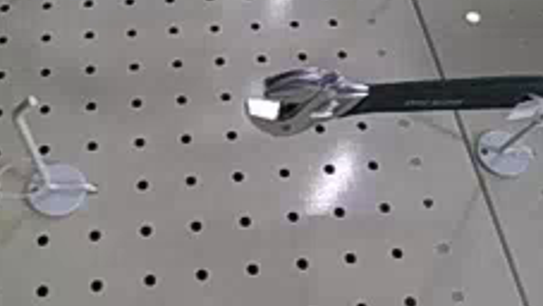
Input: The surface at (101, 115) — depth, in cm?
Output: 31.9cm
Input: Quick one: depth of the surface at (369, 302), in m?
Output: 0.293m
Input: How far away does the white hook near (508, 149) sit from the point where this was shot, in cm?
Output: 35.6cm
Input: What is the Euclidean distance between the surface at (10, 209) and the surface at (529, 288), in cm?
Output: 30.4cm
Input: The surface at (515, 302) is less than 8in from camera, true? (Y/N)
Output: N
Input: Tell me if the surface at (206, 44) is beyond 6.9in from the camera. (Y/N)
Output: Y
